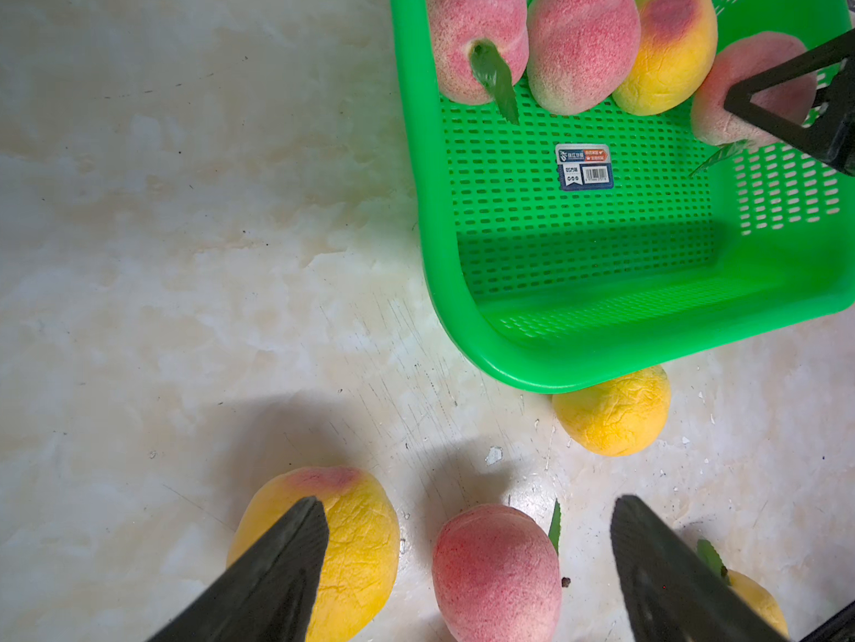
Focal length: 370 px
Where, right or left, would the green basket near (582, 286) be in a left-right mirrored copy of the picture?
A: left B: right
A
Drag the green basket near (582, 286) horizontally toward the nearest side edge of the frame. Which of its sides is at the back, left or right?
A: right B: left
B
